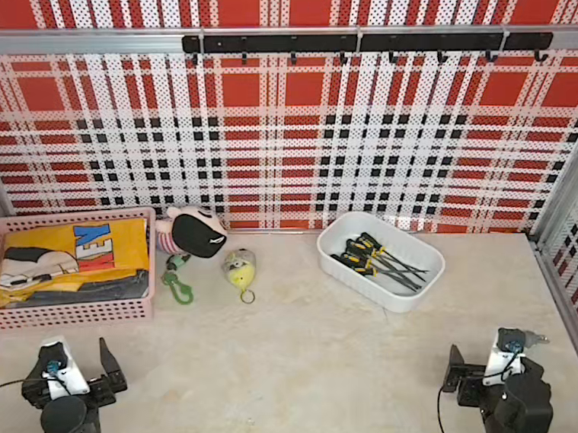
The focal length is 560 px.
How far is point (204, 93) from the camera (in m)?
1.022
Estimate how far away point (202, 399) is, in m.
0.984
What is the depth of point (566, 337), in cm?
107.6
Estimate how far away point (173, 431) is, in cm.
94.7
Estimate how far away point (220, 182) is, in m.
1.194
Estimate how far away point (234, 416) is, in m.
0.965
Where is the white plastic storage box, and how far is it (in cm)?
(394, 267), 117.9 cm
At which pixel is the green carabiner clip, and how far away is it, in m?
(184, 294), 1.136 m
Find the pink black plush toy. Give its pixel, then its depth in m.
(183, 230), 1.095 m
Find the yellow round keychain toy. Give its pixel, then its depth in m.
(239, 264), 1.125 m
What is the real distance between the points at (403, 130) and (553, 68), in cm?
27.2
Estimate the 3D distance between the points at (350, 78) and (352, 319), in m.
0.451
